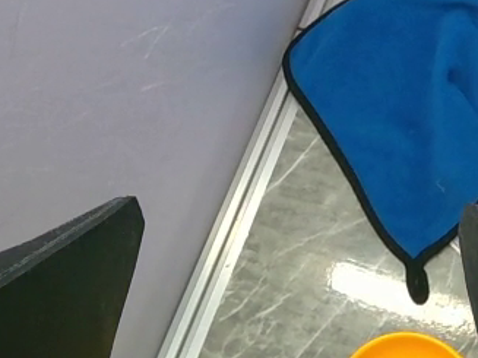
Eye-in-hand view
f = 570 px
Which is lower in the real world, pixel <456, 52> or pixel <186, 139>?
The one that's lower is pixel <456, 52>.
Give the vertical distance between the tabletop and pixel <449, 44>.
Measured up from the tabletop, pixel <449, 44> is at 4.2 centimetres.
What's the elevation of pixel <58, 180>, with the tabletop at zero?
Relative to the tabletop, the height of pixel <58, 180> is 21.1 centimetres.
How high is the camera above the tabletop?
The lens's height over the tabletop is 52.0 centimetres.
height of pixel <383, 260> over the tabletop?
Pixel <383, 260> is 0.0 centimetres above the tabletop.
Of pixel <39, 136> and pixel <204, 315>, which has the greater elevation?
The one that's higher is pixel <39, 136>.
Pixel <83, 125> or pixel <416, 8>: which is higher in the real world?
The one that's higher is pixel <83, 125>.
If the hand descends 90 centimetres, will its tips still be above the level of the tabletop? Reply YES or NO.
NO
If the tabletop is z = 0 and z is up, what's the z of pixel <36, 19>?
Measured up from the tabletop, pixel <36, 19> is at 28.8 centimetres.
